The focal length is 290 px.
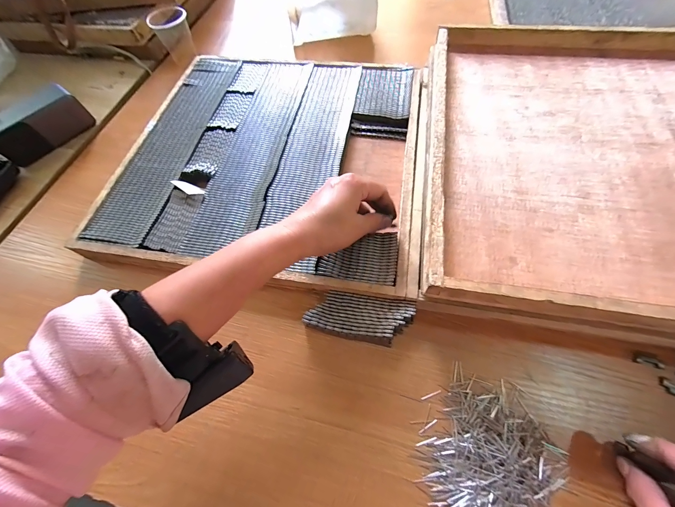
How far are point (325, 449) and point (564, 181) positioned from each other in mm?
350

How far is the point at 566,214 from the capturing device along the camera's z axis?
27.4 cm

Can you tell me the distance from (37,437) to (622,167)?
51.5cm

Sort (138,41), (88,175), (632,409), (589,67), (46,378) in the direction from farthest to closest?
(138,41)
(88,175)
(589,67)
(632,409)
(46,378)

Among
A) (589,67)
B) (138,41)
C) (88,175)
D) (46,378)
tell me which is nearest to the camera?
(46,378)

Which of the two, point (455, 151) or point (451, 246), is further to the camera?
point (455, 151)

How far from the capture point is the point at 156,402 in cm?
18.6

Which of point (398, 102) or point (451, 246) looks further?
point (398, 102)

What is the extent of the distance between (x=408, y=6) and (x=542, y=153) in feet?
1.719

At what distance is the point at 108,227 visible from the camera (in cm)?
35.2

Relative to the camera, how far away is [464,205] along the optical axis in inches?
11.30

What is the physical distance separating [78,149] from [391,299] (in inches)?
20.99

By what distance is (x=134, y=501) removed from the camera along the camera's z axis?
0.806 ft

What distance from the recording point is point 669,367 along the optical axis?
0.269 m

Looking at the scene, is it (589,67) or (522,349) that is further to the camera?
(589,67)

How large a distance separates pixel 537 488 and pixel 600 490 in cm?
5.2

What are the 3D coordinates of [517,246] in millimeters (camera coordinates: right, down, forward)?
(165, -6, 262)

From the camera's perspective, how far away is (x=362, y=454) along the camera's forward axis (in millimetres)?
252

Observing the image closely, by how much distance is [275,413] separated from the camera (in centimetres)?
27.0

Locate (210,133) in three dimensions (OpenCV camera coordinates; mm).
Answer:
(-186, -176, 420)

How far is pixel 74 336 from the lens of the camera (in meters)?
0.166

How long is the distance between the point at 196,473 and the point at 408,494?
0.184m

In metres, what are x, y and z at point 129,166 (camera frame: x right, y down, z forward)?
(-0.287, -0.119, 0.394)
